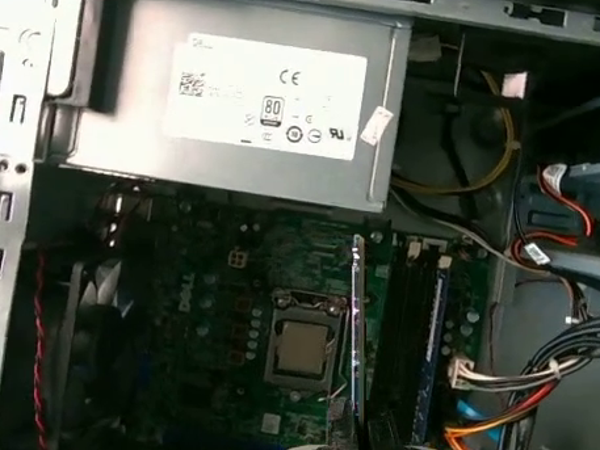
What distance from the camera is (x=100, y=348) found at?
0.827 feet

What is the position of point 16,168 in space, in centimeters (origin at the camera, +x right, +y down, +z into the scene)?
(-10.9, -2.2, 20.4)

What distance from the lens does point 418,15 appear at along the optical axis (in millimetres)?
202

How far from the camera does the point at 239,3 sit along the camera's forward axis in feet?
0.692

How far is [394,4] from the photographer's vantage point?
0.199 m

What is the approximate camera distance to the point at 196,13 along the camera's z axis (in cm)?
21.2

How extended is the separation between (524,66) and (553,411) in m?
0.277

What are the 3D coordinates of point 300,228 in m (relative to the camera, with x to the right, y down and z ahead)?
(0.000, 0.003, 0.356)

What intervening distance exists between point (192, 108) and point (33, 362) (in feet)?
0.414

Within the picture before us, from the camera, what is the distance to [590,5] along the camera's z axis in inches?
7.67

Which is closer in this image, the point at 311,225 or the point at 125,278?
the point at 125,278

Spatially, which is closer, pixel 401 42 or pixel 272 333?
pixel 401 42

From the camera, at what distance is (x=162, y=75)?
21.4 cm

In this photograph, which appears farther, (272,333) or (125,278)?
(272,333)

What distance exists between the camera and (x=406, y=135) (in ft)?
1.182

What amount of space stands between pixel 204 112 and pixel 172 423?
0.240 m

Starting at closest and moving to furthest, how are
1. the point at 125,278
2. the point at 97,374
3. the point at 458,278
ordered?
the point at 97,374 → the point at 125,278 → the point at 458,278

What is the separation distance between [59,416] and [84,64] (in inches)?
5.62

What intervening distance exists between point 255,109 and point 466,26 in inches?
3.61

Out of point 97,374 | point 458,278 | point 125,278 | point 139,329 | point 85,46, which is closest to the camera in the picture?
point 85,46

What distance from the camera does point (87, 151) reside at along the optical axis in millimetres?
215

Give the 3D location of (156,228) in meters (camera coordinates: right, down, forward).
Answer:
(-0.093, 0.002, 0.345)

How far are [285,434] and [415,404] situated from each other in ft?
0.299
